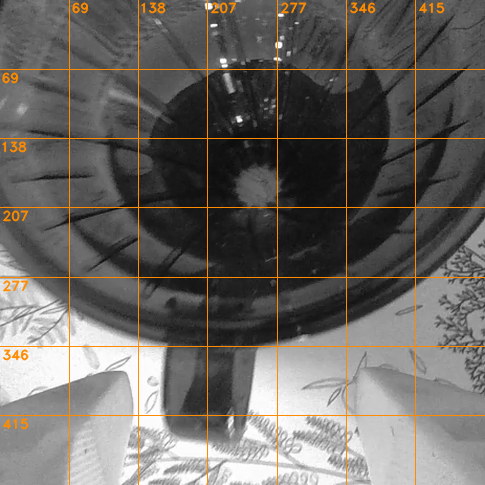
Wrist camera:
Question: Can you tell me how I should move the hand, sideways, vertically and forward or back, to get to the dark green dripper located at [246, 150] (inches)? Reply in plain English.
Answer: To get to the dark green dripper located at [246, 150]: 0.1 inches to the right, 1.5 inches up and 2.8 inches forward.

